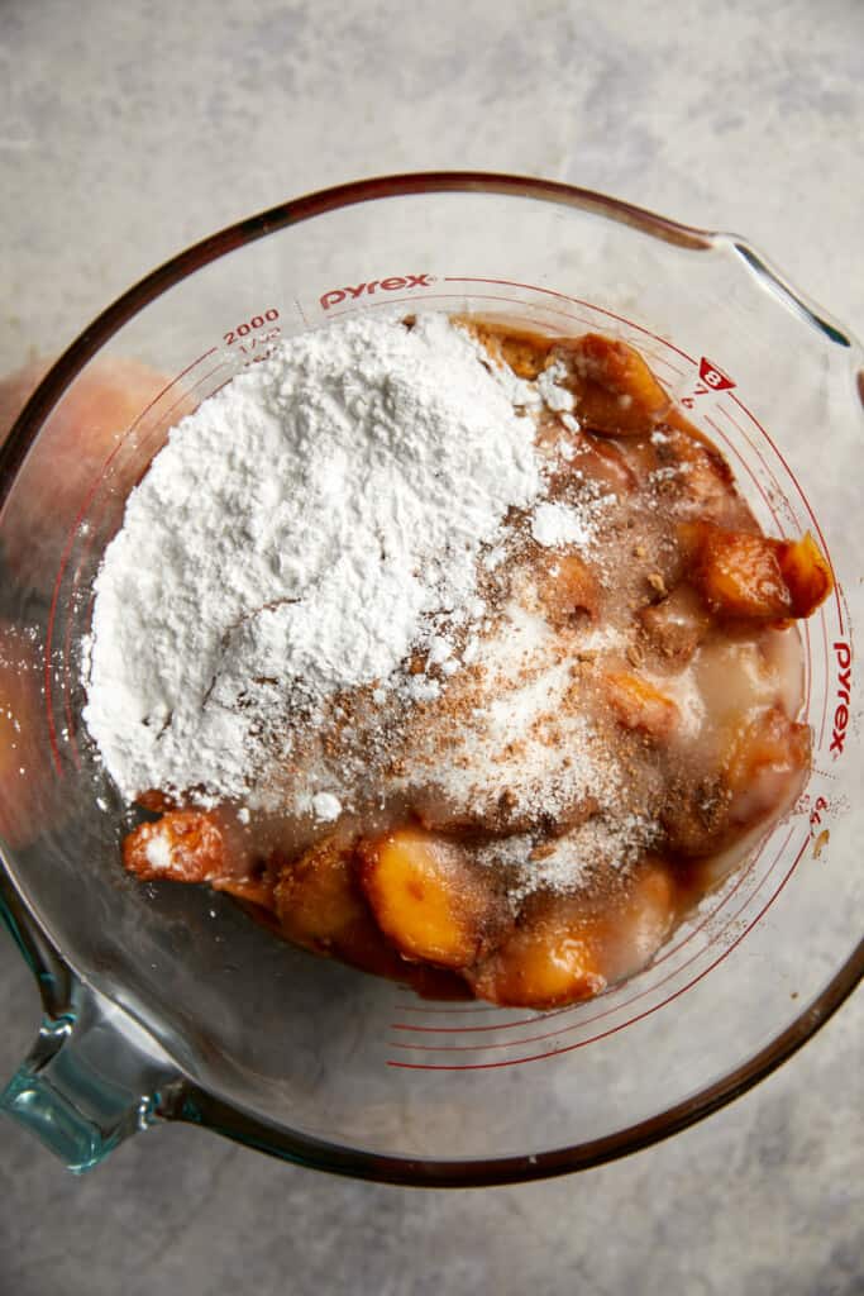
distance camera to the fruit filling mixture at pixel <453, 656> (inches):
13.3
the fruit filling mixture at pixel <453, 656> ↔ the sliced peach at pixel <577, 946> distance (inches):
2.9
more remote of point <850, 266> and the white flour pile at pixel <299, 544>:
point <850, 266>
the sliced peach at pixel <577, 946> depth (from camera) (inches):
13.4
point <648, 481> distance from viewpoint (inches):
14.4
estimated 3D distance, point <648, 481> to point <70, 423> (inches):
5.8
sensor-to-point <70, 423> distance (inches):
14.6
